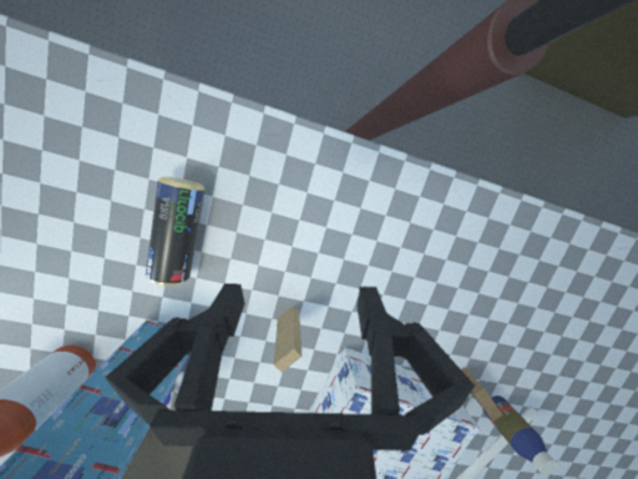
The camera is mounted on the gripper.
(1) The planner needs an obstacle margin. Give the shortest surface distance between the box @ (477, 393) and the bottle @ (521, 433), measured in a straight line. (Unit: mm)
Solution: 27 millimeters
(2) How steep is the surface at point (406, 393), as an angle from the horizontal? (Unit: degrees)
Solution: 90°
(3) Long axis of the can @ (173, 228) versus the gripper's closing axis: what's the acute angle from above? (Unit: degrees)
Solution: 76°
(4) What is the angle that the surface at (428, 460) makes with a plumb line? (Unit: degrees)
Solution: 90°
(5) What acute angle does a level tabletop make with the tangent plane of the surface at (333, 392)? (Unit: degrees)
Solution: 90°
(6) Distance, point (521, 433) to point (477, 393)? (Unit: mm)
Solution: 106 millimeters
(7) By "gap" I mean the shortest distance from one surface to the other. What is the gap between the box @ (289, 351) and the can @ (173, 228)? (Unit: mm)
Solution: 143 millimeters
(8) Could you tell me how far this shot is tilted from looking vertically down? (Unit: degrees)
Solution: 15°
